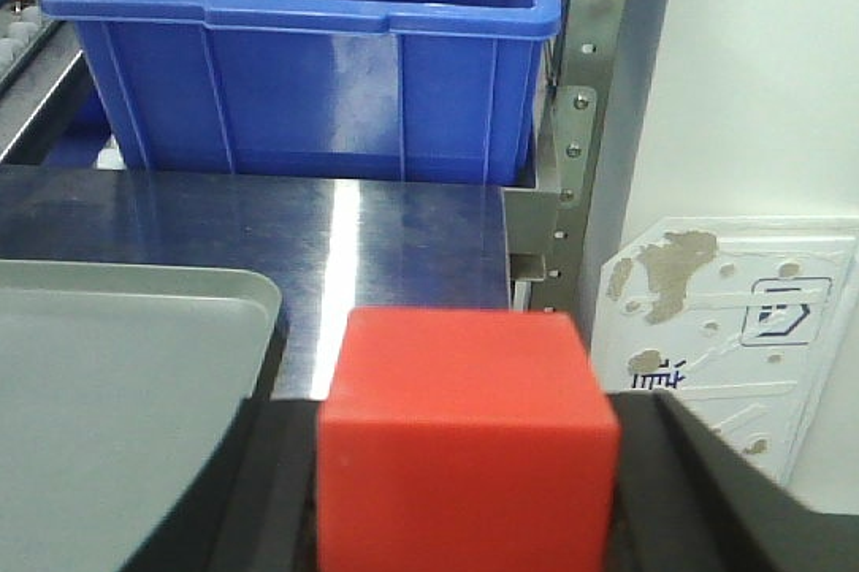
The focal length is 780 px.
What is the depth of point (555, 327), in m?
0.104
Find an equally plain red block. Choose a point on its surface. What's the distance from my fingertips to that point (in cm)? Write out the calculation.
Where the fingertips would meet: at (454, 432), depth ≈ 12.0 cm
Equally plain red block: at (463, 484), depth ≈ 8.3 cm
Ahead = object depth − fingertip depth = 8.3 − 12.0 = -3.7 cm
Right of the fingertips ≈ 0.1 cm
Down from the fingertips ≈ -0.4 cm
Total distance = √(ahead² + right² + down²) = √((-3.7)² + 0.1² + (-0.4)²) = 3.7 cm
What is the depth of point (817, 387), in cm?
105.0
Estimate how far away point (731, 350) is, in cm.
100.2
